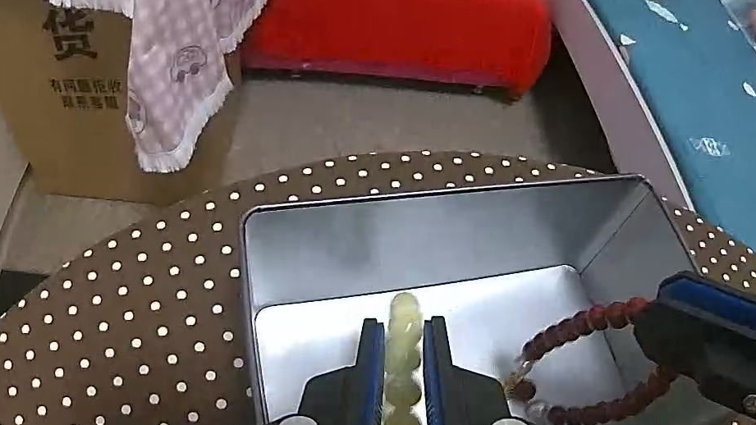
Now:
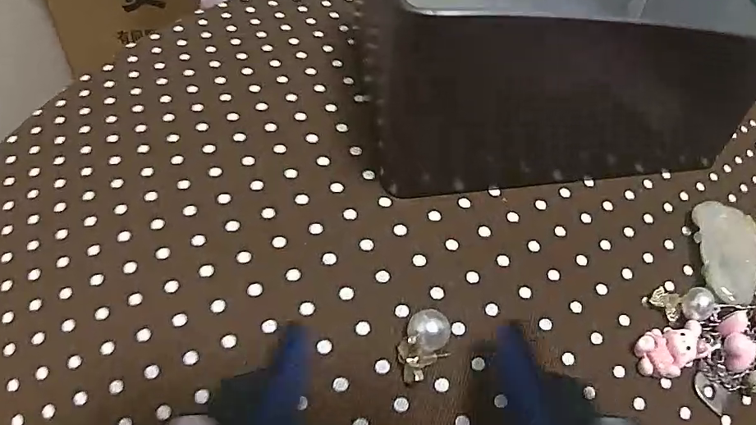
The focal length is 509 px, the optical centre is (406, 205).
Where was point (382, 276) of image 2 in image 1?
out of view
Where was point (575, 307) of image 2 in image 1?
out of view
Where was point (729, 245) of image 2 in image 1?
out of view
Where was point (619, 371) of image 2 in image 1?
out of view
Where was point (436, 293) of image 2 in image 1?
out of view
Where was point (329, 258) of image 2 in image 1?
out of view
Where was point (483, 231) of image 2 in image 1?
out of view
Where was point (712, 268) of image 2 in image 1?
out of view
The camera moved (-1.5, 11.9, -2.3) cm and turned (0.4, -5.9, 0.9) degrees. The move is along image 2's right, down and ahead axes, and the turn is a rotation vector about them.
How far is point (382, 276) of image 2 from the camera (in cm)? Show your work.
Match in image 1: out of view, so can't triangulate
Depth by eye ≈ 14.7 cm
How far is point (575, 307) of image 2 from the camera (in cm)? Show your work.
Match in image 1: out of view, so can't triangulate
Depth by eye ≈ 14.5 cm
